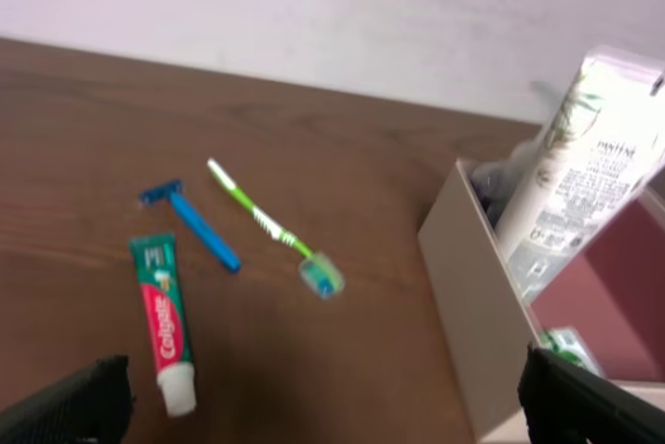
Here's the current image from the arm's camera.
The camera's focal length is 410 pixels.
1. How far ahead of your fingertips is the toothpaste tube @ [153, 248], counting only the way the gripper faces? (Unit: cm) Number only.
20.6
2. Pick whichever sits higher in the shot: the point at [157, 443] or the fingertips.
the fingertips
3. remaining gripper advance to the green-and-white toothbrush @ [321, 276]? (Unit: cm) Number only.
20.6
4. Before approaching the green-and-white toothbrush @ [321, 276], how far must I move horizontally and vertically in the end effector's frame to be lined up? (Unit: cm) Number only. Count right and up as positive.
[0.3, -10.5]
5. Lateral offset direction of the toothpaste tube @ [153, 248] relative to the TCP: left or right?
left
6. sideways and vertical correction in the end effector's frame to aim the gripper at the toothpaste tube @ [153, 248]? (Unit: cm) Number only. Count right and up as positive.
[-12.7, -8.1]
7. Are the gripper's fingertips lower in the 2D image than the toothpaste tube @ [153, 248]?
yes
